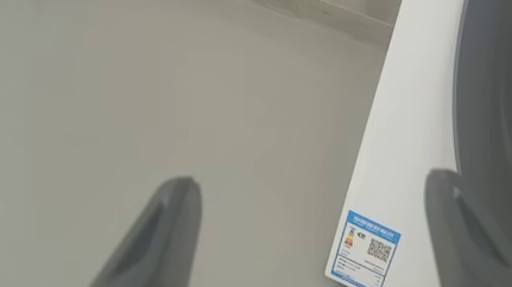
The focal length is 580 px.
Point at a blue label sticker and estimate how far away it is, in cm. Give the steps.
Location: (368, 242)
Edges: (337, 243), (390, 264)
Apparent span = √((390 − 337)² + (264 − 243)²) = 57 px
Actual span ≈ 6.7 cm
Depth = focal length × actual span / apparent span = 580 × 6.7 / 57 = 68.2 cm
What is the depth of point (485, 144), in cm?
54.1
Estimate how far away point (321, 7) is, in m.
1.44
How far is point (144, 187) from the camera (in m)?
0.84
